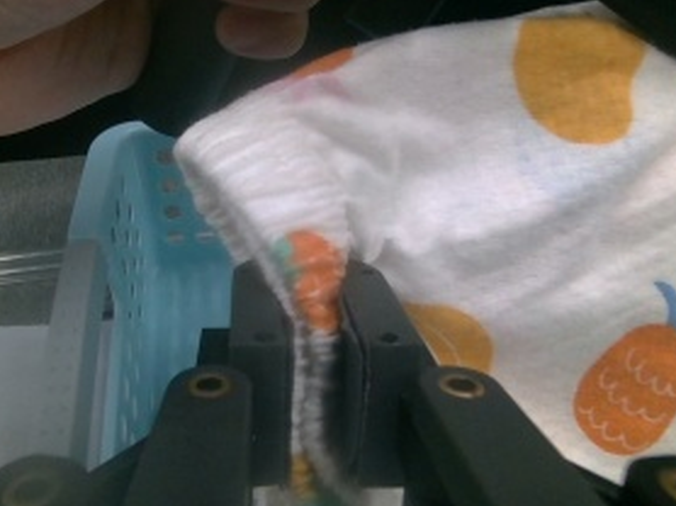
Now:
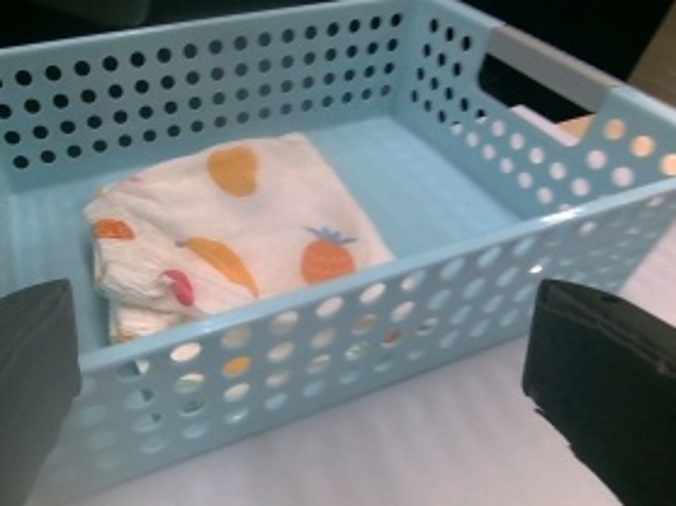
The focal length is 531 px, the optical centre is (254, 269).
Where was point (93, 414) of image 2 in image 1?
out of view
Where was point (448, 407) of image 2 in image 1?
out of view
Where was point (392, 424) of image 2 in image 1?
out of view
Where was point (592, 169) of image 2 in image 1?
out of view
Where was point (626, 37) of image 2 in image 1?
out of view
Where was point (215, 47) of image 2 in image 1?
hidden
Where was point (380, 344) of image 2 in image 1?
out of view
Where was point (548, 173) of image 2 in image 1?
out of view
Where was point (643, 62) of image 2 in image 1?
out of view
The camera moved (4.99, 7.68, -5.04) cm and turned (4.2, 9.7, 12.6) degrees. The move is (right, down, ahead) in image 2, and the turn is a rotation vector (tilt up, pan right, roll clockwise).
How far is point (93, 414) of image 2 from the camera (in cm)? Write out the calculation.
Match in image 1: out of view, so can't triangulate
Depth ≈ 15.1 cm
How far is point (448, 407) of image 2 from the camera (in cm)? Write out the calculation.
Match in image 1: out of view, so can't triangulate
Depth ≈ 21.4 cm
